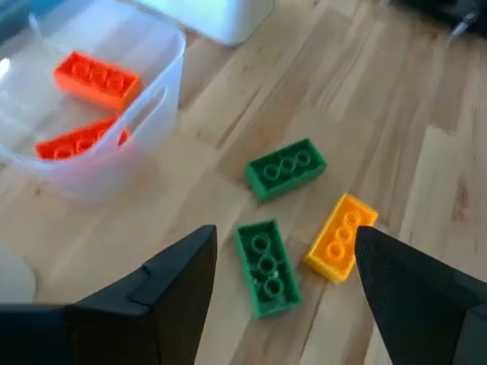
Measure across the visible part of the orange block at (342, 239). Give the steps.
Actual size ≈ 6.9 cm
Edge pixels: (320, 276), (364, 203)
Apparent size = √((364 − 320)² + (276 − 203)²) = 85 px
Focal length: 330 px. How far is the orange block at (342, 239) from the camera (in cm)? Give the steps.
Distance = focal length × actual size ÷ apparent size = 330 × 6.9 ÷ 85 = 26.8 cm
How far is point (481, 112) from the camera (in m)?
0.382
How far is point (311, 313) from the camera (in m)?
0.246
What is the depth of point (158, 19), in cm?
35.6
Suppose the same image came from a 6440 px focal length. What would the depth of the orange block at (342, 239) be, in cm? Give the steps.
Distance = focal length × actual size ÷ apparent size = 6440 × 6.9 ÷ 85 = 522.8 cm
